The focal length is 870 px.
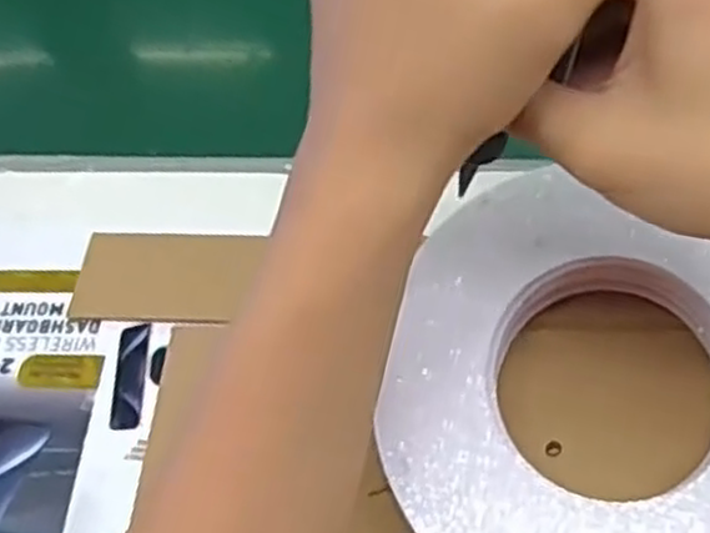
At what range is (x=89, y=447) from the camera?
44.8 cm

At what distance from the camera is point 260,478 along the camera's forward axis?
303 millimetres

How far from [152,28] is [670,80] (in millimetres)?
1004

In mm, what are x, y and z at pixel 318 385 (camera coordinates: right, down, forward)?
(-10, 39, 296)

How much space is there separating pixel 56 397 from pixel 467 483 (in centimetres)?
22.3

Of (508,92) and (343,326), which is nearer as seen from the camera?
(508,92)

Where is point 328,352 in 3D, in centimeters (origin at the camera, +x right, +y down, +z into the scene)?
(-0.7, 2.8, 29.1)

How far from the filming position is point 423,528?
34.1 cm

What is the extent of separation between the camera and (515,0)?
0.237 metres

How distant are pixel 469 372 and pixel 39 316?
0.243 m

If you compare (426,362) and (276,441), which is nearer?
(276,441)

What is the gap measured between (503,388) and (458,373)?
2.25 inches

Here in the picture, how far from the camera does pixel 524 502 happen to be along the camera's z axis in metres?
0.339

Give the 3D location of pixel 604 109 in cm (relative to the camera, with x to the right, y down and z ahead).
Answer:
(7.5, -4.7, 25.1)

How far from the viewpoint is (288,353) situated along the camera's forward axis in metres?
0.284

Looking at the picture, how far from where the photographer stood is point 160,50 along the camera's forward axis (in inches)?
46.39

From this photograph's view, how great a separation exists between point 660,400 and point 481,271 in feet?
0.370

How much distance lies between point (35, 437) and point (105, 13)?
0.776 m

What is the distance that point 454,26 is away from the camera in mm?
240

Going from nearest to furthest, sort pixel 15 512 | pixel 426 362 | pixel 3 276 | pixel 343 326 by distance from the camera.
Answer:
pixel 343 326, pixel 426 362, pixel 15 512, pixel 3 276

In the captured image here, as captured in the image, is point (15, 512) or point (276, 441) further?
point (15, 512)

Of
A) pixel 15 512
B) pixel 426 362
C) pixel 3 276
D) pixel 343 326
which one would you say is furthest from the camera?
pixel 3 276

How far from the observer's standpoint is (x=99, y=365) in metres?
0.465
